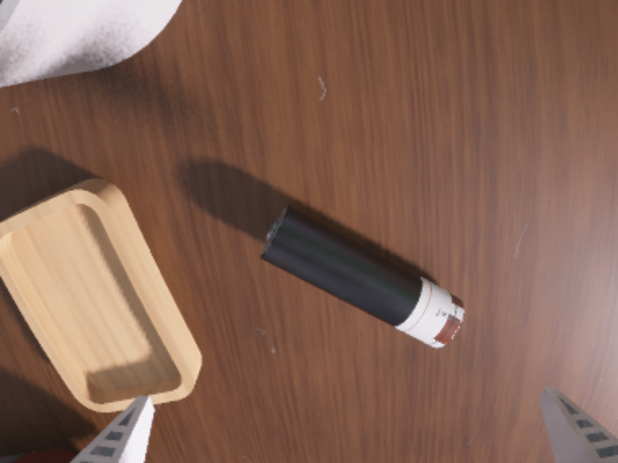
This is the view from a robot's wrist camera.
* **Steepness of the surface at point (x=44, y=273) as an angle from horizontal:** 0 deg
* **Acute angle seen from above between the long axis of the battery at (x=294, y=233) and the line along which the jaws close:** 30 deg
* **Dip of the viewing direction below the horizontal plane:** 68 deg
